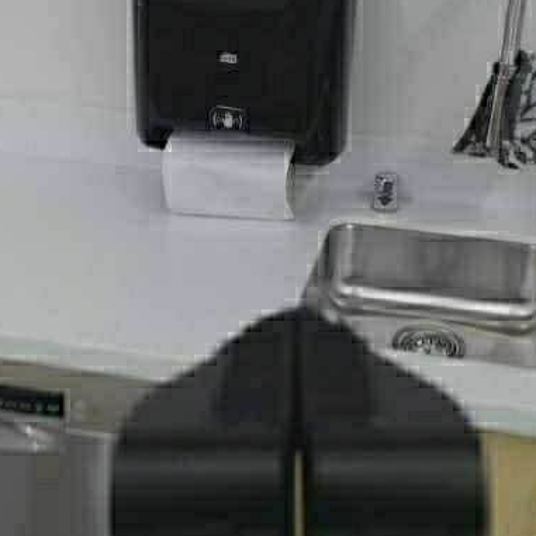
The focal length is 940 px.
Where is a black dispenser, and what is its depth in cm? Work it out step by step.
Position in the image: (242, 18)
Edges: (135, 51), (349, 51)
Size in pixels = 349 - 135 = 214 px
Physical size: about 28.9 cm
Depth = focal length * physical size / size in pixels = 940 * 28.9 / 214 = 126.9 cm
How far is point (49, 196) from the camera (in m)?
1.394
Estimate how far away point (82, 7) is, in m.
1.417
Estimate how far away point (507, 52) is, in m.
1.131
